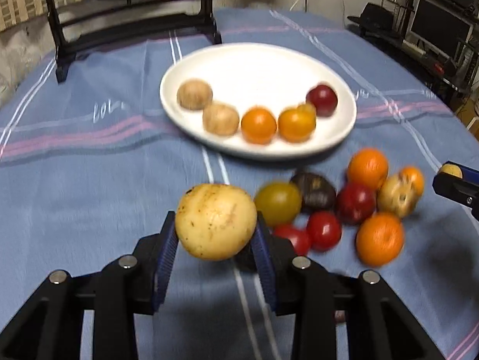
Operator: What would you say the width of the large yellow-tan fruit located at 216,217 is? Round it.
Robot: roughly 0.04 m
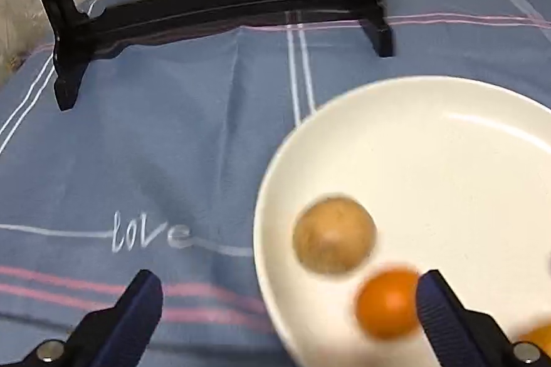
Operator: What would you say the width of the round tan-brown fruit located at 334,232 is? Round it.
Robot: roughly 0.04 m
